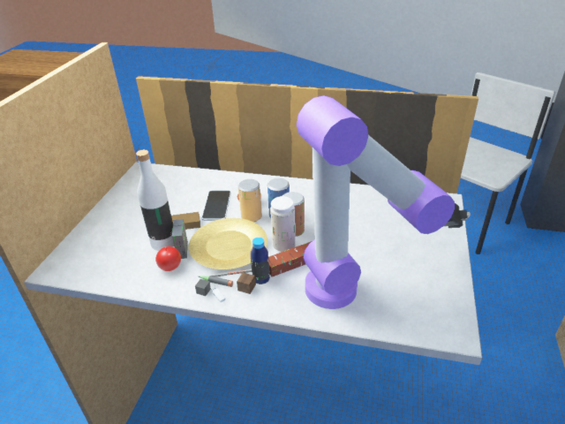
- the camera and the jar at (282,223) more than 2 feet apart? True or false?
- true
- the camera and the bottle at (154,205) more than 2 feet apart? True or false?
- true
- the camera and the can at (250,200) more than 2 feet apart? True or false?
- true
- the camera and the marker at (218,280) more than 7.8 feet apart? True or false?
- false
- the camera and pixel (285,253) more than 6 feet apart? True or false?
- false
